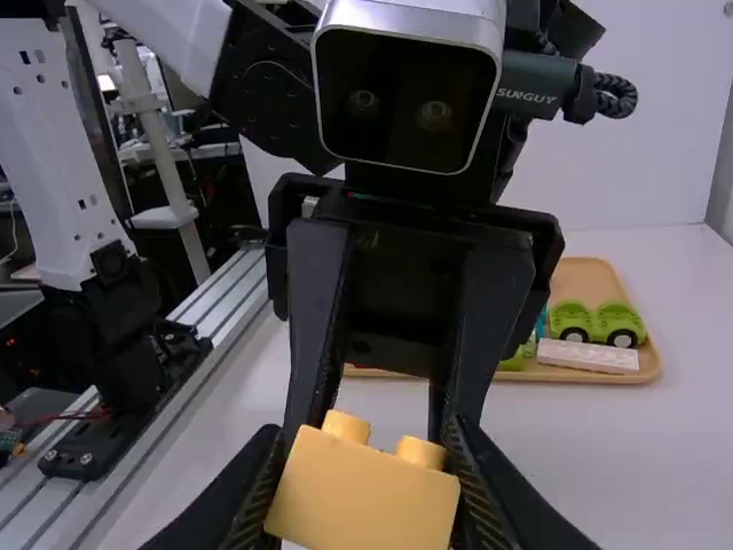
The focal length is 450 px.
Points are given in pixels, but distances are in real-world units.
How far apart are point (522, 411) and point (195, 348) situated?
0.369 m

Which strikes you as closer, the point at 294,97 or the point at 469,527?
the point at 469,527

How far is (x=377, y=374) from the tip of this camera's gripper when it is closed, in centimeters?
41.4

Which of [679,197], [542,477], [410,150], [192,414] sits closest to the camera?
[410,150]

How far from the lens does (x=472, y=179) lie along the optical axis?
0.481 ft

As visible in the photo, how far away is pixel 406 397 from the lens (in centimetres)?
47.5

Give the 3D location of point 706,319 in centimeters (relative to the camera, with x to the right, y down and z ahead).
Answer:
(39.0, 4.5, 51.3)

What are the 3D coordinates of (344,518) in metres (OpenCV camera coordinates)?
(-0.004, 0.042, 0.078)

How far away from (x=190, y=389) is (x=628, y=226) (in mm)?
713

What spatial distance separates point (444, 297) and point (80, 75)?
797mm

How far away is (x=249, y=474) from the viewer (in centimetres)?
6.8

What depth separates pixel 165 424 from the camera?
46.0 cm

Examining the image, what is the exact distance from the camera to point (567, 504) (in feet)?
1.127

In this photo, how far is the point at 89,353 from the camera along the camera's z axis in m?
0.392

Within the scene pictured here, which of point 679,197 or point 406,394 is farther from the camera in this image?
point 679,197

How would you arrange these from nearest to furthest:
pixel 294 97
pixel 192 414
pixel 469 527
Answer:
pixel 469 527
pixel 294 97
pixel 192 414

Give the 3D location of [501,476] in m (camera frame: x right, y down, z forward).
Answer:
(0.020, 0.029, 0.067)

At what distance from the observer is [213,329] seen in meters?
0.590

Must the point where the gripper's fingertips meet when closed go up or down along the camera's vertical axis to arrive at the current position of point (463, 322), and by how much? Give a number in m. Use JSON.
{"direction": "up", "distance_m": 0.023}

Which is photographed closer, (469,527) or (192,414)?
(469,527)

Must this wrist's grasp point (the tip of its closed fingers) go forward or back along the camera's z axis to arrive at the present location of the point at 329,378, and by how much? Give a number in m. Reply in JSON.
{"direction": "forward", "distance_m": 0.025}

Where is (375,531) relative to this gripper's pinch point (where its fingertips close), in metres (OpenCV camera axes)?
(0.001, 0.009, -0.018)

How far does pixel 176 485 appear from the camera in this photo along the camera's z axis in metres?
0.418

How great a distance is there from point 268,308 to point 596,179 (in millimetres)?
560

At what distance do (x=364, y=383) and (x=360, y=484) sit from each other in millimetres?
431

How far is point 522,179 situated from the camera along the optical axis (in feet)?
2.444

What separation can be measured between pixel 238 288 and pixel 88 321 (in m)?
0.309
